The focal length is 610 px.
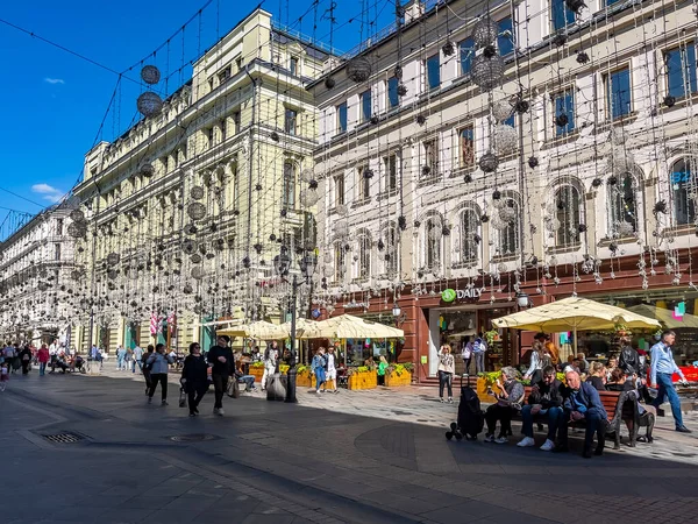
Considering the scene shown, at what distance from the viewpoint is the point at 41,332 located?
67.6 metres

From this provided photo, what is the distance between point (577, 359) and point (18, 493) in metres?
13.5

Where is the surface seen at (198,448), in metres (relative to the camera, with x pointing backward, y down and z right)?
(-9.29, 2.83, -2.28)

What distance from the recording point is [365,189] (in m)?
28.5

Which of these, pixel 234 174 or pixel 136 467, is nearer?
pixel 136 467

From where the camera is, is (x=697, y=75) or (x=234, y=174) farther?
(x=234, y=174)

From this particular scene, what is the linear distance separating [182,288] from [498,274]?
21301mm

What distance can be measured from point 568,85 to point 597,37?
1.66 meters

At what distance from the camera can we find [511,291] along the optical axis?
71.8ft

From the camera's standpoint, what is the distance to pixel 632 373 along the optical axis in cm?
1239

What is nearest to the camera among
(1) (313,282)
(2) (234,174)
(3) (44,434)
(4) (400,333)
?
(3) (44,434)

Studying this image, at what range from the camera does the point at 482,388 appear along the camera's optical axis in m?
17.2

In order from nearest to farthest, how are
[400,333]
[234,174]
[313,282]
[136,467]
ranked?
[136,467]
[400,333]
[313,282]
[234,174]

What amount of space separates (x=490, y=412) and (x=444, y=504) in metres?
4.32

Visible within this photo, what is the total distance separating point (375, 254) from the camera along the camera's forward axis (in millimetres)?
27562

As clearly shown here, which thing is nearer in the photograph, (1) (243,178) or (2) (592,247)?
(2) (592,247)

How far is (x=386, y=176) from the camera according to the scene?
89.6 ft

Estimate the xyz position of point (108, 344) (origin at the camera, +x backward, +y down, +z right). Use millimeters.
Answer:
(-56031, 7490, -21940)

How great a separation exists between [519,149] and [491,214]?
252 cm

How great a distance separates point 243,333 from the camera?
88.2 feet

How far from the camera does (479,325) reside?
2377 centimetres

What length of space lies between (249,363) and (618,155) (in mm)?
16307

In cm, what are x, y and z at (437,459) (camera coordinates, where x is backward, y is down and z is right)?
(-862, 277, 125)
